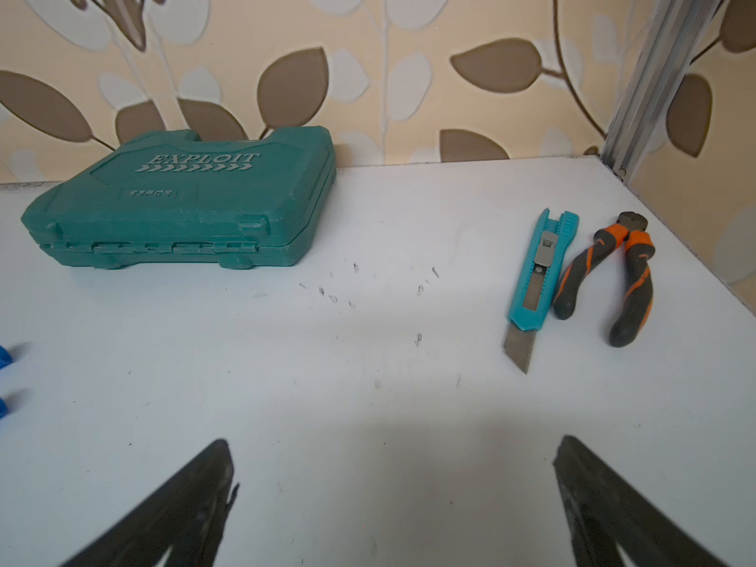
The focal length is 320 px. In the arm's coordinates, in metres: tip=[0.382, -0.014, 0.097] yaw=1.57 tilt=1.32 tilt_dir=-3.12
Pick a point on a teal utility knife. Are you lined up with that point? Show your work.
Teal utility knife: pixel (554, 233)
Where the gripper would land if it went straight down: (399, 540)
Offset right in the image ~ 0.149 m
Offset up in the image ~ 0.211 m
Image right, in the arm's axes = (cos(yaw), sin(yaw)) = (cos(1.57), sin(1.57)) = (0.001, 1.000)
Image up, in the arm's axes = (-sin(yaw), cos(yaw)) = (-1.000, 0.001)
Move = offset right * image right + offset up * image up = 0.149 * (0.001, 1.000) + 0.211 * (-1.000, 0.001) = (-0.211, 0.149) m
New position = tip + move = (0.382, -0.014) + (-0.211, 0.149) = (0.171, 0.135) m
Distance to move = sqrt((-0.211)**2 + 0.149**2) = 0.258 m
Lined up (within 0.02 m)? 0.258 >= 0.02, so no
